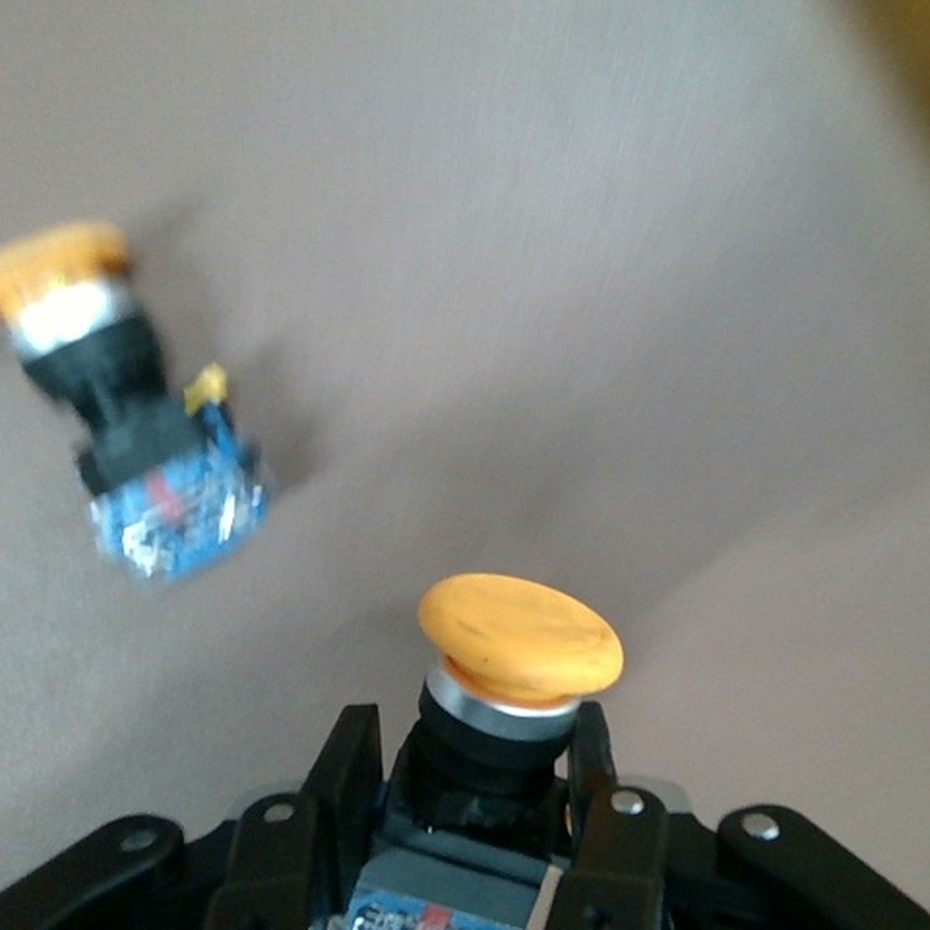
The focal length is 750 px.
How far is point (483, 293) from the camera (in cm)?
19.7
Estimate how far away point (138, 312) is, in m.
0.17
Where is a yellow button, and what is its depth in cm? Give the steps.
Pixel: (522, 644)
Edge pixels: (421, 625), (623, 659)
Apparent span = √((623 - 421)² + (659 - 625)²) = 205 px
Real span ≈ 3.6 cm
Distance = focal length × real span / apparent span = 750 × 3.6 / 205 = 13.2 cm
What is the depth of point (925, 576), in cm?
22.5
